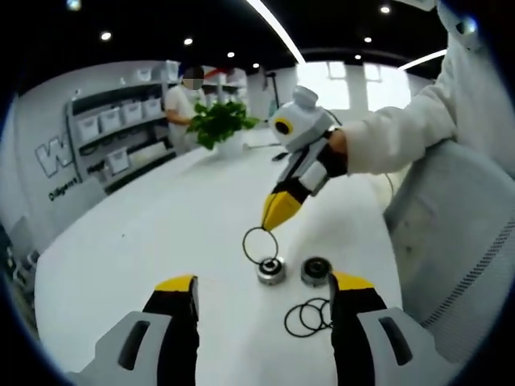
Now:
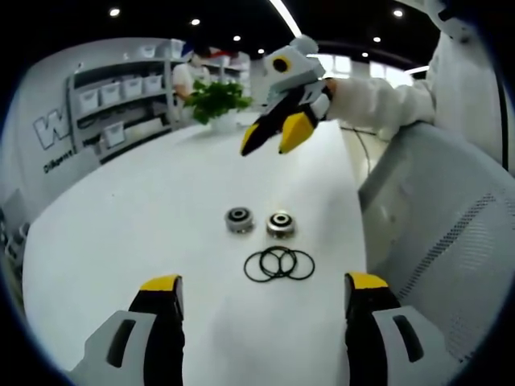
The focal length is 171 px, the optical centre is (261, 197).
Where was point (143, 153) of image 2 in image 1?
[149, 184]
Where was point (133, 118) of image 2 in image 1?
[135, 143]
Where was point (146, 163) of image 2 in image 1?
[153, 196]
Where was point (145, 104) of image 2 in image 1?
[146, 129]
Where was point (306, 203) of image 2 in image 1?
[337, 240]
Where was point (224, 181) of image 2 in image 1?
[244, 219]
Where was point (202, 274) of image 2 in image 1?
[240, 335]
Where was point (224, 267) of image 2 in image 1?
[262, 325]
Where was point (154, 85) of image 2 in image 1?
[154, 109]
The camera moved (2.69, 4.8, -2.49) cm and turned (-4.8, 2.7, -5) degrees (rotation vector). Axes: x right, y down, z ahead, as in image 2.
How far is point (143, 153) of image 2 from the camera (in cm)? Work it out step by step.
In image 1: (149, 184)
Lens distortion: too large to triangulate
Estimated depth ≈ 68.3 cm
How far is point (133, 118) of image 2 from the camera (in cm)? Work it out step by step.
In image 1: (135, 143)
Lens distortion: too large to triangulate
Estimated depth ≈ 180.8 cm
